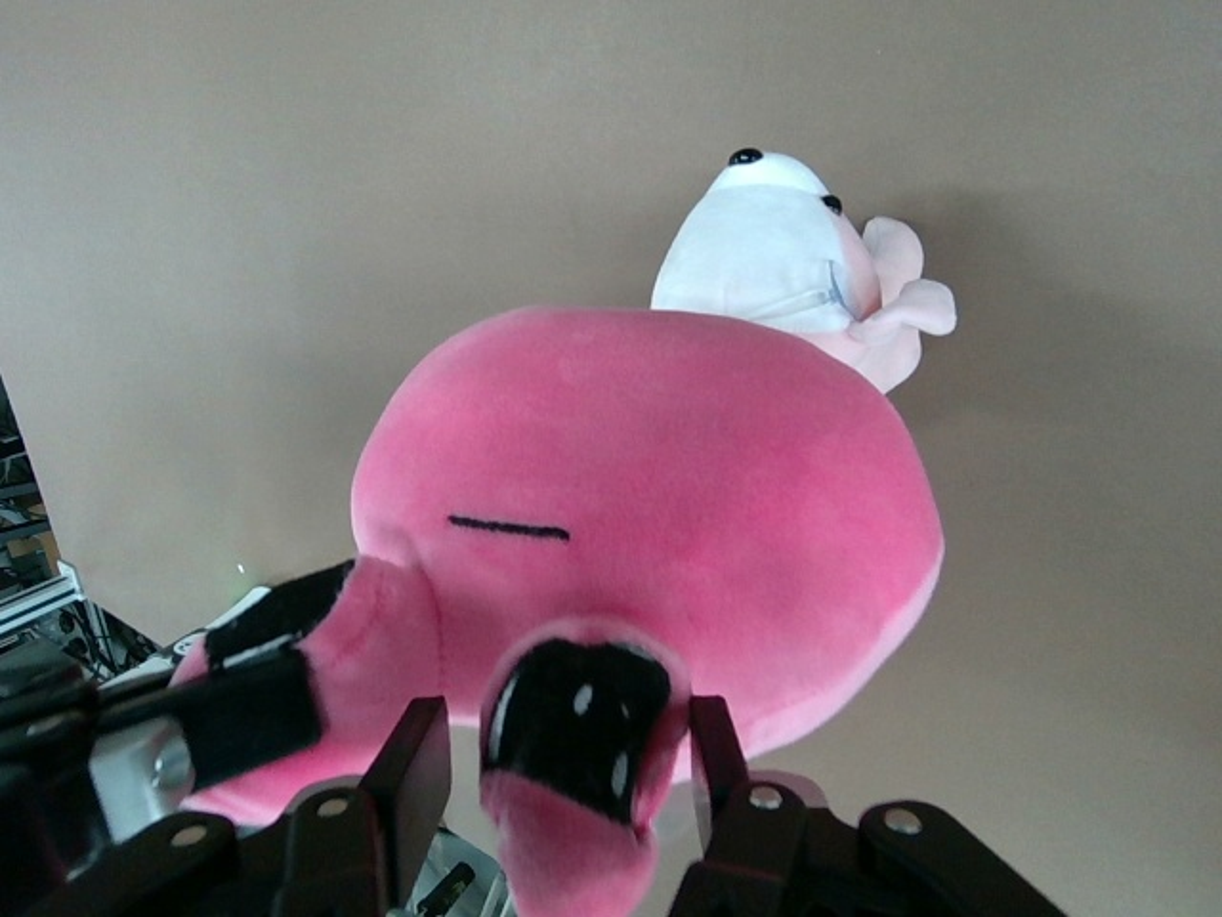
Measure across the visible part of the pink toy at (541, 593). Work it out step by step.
Physical span ≈ 13.2 cm
Edges: (352, 501), (815, 727)
Span in the image = √((815 − 352)² + (727 − 501)²) = 515 px
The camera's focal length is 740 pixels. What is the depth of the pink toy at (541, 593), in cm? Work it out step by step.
Distance from the camera = focal length × physical span / span in the image = 740 × 13.2 / 515 = 19.0 cm
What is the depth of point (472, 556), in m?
0.179
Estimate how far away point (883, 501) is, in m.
0.192
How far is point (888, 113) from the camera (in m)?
0.405
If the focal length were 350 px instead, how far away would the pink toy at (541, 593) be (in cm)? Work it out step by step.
Distance from the camera = focal length × physical span / span in the image = 350 × 13.2 / 515 = 9.0 cm
